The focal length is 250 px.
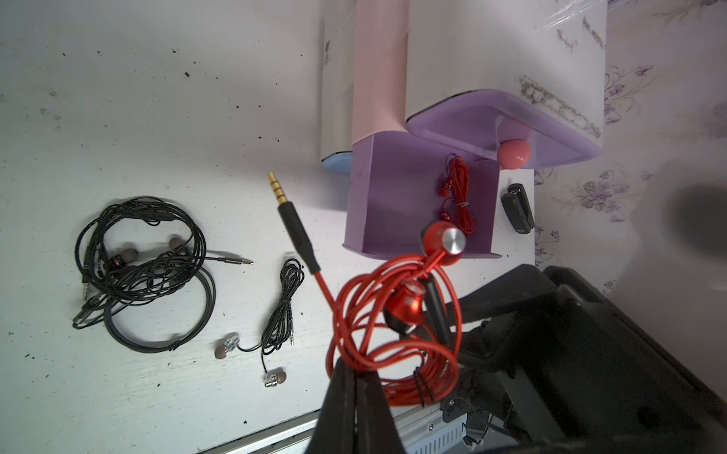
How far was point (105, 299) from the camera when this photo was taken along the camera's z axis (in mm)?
209

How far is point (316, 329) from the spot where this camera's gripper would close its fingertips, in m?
0.239

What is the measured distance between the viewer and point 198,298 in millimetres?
253

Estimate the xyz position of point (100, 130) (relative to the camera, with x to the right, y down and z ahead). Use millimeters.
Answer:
(-221, -74, 217)

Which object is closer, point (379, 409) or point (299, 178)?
point (379, 409)

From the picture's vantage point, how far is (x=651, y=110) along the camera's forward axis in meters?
0.534

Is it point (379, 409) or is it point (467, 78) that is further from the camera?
point (467, 78)

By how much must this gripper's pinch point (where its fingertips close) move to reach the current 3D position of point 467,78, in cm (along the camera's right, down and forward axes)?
(6.0, -12.6, 4.7)

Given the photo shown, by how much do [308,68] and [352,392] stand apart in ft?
1.115

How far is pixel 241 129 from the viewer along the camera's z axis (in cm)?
27.6

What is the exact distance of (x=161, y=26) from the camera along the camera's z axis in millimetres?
241

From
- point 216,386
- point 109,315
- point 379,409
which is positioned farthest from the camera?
point 216,386

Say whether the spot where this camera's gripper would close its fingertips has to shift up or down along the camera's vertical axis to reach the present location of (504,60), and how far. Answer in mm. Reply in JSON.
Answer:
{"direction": "up", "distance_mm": 136}

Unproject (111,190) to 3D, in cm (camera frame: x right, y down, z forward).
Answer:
(-21.5, -2.7, 22.1)

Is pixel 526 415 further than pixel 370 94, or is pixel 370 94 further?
pixel 370 94

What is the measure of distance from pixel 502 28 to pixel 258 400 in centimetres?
36.9

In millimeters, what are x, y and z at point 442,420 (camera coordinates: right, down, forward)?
(139, 310, 427)

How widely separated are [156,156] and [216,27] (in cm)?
14.2

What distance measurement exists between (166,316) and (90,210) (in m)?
0.105

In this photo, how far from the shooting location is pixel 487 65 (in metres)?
0.140

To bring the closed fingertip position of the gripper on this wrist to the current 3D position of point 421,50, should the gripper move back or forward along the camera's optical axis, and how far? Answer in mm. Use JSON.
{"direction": "forward", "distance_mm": 75}

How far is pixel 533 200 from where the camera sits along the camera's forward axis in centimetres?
63.5

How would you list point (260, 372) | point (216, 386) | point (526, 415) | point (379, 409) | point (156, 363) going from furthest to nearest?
point (260, 372) → point (216, 386) → point (156, 363) → point (526, 415) → point (379, 409)

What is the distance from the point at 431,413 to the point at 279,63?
0.528m

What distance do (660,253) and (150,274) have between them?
2.783 ft

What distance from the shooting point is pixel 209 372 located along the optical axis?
10.05 inches

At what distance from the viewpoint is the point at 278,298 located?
29.3 centimetres
